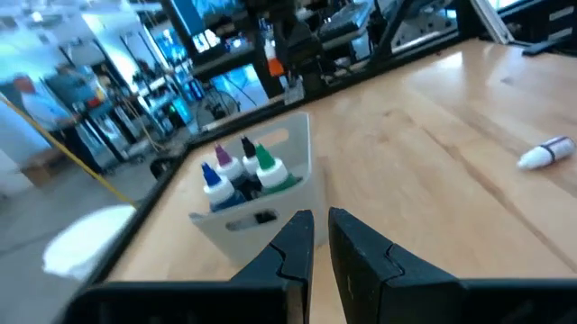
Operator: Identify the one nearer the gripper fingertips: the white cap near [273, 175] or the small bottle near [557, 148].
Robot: white cap
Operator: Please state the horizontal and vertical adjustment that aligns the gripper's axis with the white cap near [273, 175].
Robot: left 1.0 inches / down 1.8 inches
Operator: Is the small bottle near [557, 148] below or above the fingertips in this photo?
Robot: above
